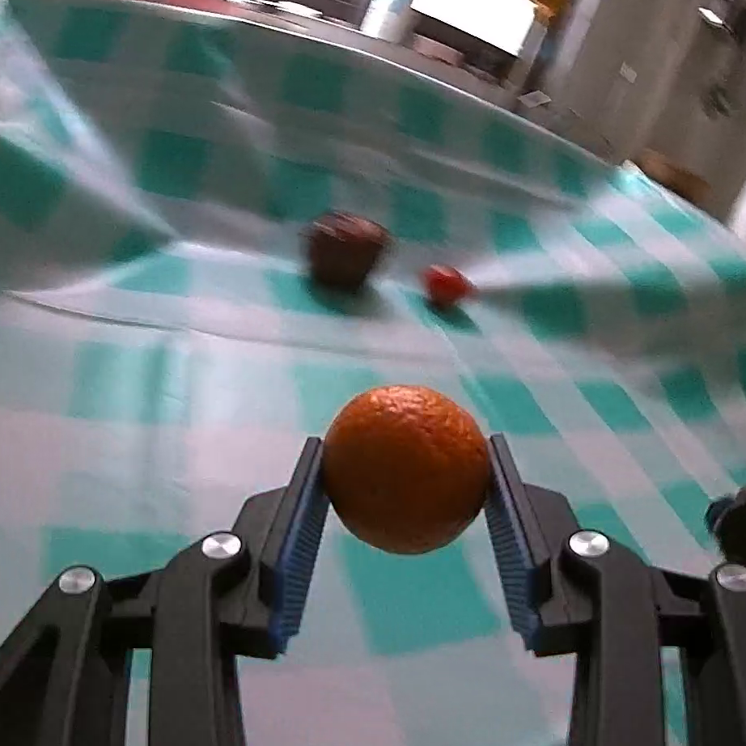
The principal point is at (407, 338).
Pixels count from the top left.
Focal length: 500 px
Give me the signed offset of the white bottle from the camera along each of the axes x right, y down, z forward, in mm.
[-44, -697, 956]

